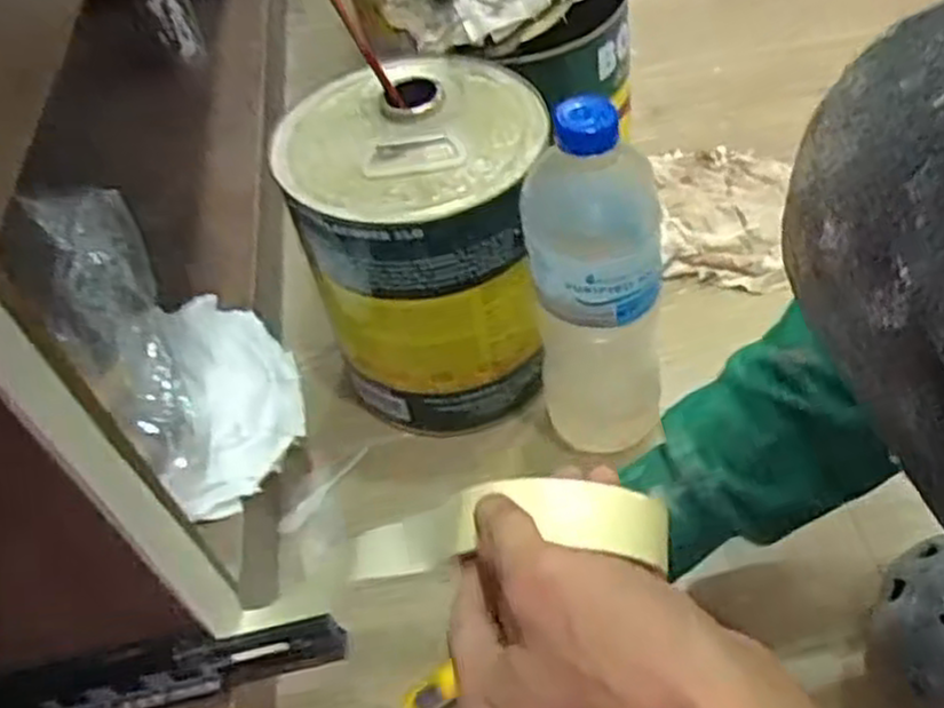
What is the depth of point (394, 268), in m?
0.510
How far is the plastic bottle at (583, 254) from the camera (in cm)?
51.3
